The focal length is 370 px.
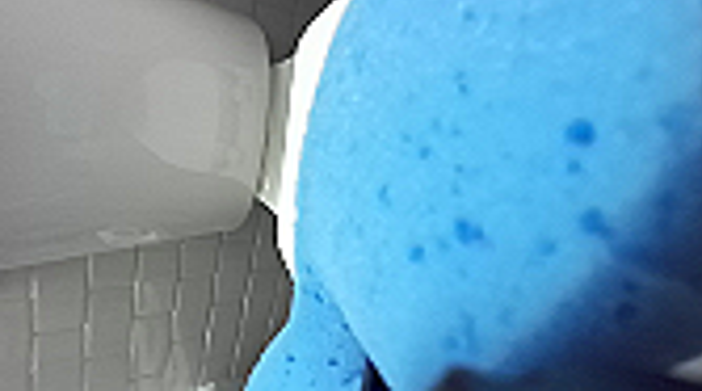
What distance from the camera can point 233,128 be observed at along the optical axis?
20.46 inches

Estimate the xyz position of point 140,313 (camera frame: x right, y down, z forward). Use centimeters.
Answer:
(-43.8, 24.5, 75.1)

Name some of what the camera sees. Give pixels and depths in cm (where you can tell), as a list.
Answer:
- sponge (472, 187)
- white tank (115, 124): 43.7 cm

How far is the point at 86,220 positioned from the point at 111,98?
6.43 inches

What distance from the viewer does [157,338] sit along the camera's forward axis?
794 mm

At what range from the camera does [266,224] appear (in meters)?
0.852

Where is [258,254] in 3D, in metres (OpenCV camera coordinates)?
(-0.220, 0.140, 0.867)

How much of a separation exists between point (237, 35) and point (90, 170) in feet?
0.847

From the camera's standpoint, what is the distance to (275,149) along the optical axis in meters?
0.542

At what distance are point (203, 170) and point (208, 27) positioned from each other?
192 mm

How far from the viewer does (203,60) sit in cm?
47.8

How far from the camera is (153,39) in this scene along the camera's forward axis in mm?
440

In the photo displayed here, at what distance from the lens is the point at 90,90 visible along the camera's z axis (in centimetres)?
41.0

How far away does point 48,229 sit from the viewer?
44.3 cm

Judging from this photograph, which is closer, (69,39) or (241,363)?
(69,39)

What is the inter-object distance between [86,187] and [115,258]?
298 millimetres

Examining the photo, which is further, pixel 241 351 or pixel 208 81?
pixel 241 351

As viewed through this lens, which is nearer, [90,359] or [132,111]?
[132,111]
